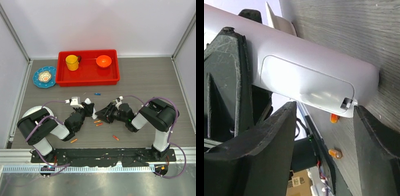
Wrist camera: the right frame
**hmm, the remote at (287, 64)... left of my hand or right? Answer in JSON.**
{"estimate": "left"}

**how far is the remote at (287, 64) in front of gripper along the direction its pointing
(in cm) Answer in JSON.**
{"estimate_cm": 1.4}

